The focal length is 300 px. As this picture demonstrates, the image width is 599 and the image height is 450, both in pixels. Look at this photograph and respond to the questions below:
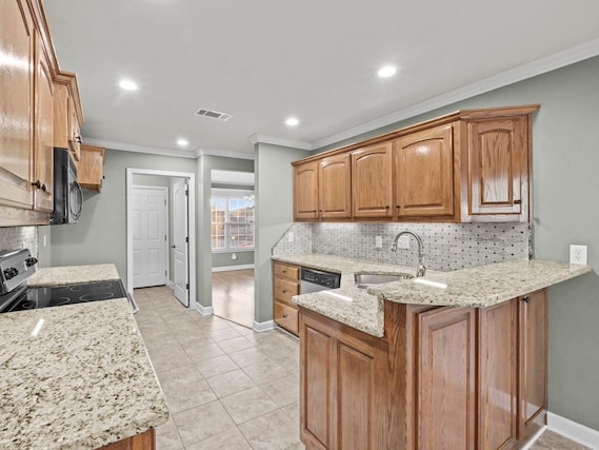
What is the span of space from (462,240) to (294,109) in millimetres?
1962

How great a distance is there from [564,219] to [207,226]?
3933 mm

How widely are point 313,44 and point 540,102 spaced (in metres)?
1.67

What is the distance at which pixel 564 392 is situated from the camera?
2088 mm

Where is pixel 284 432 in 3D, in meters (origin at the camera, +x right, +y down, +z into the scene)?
(-0.10, 1.38, 1.97)

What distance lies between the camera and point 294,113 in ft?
9.98

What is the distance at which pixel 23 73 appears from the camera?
3.14 feet

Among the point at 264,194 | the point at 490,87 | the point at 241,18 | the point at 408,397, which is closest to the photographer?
the point at 408,397

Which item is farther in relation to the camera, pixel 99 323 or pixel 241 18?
pixel 241 18

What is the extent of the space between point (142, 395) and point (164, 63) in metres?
2.09

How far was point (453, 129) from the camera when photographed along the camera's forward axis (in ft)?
7.56

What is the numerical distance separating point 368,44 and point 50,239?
13.1 feet

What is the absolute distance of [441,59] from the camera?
2.08 meters

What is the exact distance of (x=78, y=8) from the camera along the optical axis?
4.86ft

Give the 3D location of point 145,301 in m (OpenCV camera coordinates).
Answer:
(-2.67, 1.33, 5.02)

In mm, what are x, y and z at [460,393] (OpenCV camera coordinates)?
(736, 775, 1405)

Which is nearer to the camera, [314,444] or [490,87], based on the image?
[314,444]

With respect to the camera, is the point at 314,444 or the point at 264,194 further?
the point at 264,194

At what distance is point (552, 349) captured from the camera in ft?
7.03

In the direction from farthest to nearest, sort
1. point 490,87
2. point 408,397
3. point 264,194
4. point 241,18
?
point 264,194 > point 490,87 > point 241,18 > point 408,397

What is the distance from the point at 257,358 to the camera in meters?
3.04

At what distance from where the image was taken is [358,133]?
3545 millimetres

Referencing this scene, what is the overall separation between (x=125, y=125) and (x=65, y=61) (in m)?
1.41
